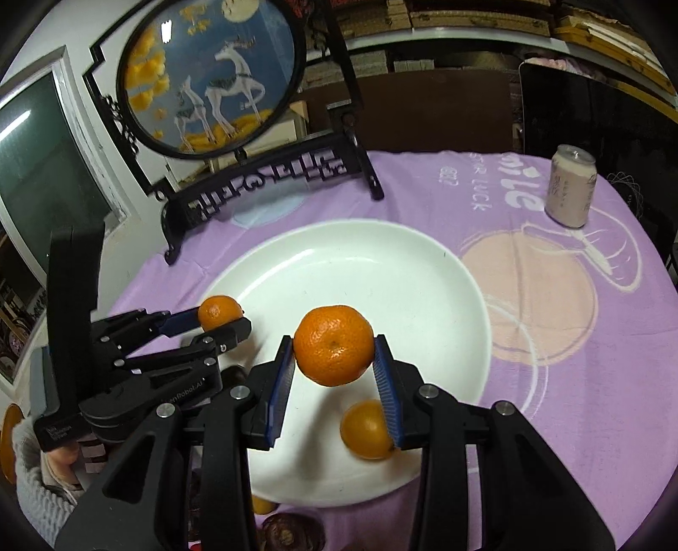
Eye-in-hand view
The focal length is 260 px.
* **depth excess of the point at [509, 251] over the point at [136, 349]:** 8 centimeters
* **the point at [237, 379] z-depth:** 17 centimeters
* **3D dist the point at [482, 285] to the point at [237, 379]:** 22 centimeters
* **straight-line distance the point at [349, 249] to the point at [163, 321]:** 19 centimeters
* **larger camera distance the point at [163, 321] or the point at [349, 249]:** the point at [349, 249]
